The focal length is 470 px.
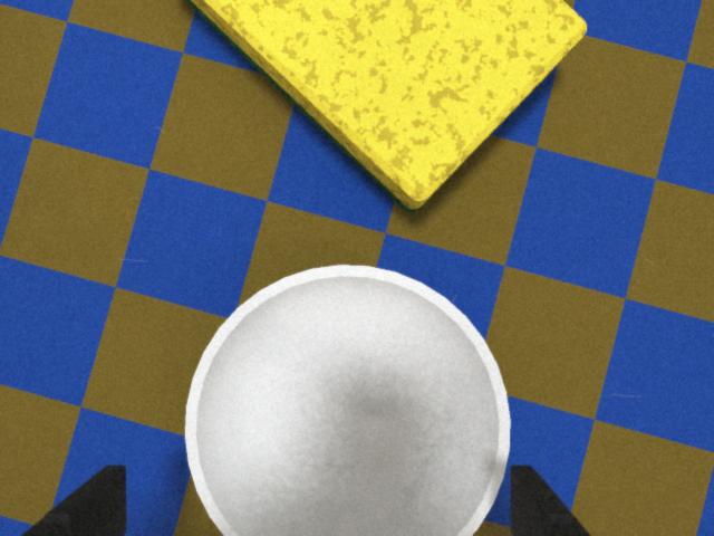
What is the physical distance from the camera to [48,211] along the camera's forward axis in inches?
6.08

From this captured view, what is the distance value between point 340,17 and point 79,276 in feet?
0.374

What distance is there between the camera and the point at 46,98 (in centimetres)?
15.6

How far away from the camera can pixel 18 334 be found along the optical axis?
153 mm

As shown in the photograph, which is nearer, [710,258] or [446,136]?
[446,136]

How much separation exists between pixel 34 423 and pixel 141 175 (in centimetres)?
8.7

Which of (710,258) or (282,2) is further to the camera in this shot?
(710,258)

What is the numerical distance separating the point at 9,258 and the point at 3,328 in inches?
0.90

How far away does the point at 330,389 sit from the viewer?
0.148 metres

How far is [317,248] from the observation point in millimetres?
153

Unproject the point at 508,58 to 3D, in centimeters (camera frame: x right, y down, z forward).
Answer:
(4.1, -5.7, 13.0)

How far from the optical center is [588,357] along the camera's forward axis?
0.152 meters

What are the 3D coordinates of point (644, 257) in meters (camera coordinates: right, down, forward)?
(0.092, -0.003, 0.152)

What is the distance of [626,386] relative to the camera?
0.496ft

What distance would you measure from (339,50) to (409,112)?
26 millimetres

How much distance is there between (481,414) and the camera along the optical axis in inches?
5.37
